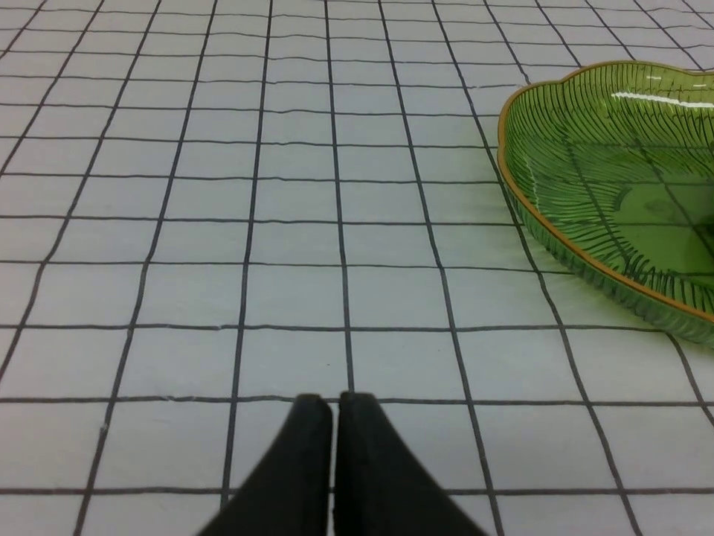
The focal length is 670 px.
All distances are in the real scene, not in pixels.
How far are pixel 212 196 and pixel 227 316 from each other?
0.09 m

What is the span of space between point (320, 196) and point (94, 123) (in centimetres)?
15.7

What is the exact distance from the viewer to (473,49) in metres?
0.54

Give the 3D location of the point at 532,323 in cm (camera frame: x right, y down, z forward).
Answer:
(8.0, 2.6, 31.3)

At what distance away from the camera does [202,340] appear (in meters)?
0.29

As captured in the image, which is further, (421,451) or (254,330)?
(254,330)

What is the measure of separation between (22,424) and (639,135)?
0.38m

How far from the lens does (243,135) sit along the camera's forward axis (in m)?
0.42

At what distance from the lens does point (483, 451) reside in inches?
10.22

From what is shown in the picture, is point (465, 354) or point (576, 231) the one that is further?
point (576, 231)

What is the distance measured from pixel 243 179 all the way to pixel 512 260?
0.15m

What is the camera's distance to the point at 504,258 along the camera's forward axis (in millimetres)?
347

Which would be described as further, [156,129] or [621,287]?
[156,129]

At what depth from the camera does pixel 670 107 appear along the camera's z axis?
17.04 inches

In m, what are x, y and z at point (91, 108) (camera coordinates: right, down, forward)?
(-0.171, -0.103, 0.427)

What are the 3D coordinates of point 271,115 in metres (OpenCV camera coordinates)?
(-0.056, -0.100, 0.439)

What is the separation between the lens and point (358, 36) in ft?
1.78

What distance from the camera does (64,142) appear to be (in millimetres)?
395

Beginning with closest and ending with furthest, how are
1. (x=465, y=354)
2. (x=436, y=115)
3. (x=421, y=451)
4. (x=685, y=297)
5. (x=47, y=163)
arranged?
(x=421, y=451), (x=465, y=354), (x=685, y=297), (x=47, y=163), (x=436, y=115)

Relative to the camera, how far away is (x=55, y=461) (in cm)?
23.9

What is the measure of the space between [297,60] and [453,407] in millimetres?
322

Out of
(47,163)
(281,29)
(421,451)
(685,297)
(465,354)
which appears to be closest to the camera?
(421,451)

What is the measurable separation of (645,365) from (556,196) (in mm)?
117
